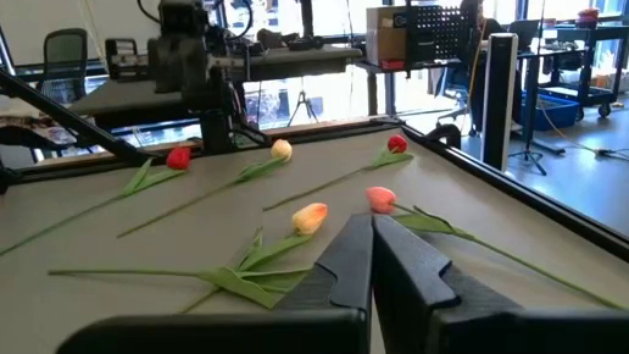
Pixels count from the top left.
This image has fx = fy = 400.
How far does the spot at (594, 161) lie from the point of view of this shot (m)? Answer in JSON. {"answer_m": 2.761}
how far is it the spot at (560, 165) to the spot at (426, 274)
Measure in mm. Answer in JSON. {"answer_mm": 3237}
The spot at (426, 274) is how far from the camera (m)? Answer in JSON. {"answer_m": 0.070}
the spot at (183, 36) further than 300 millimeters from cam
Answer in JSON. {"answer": true}
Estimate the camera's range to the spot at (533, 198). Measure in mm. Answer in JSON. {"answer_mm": 481}
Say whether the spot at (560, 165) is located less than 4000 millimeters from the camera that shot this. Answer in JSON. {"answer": true}
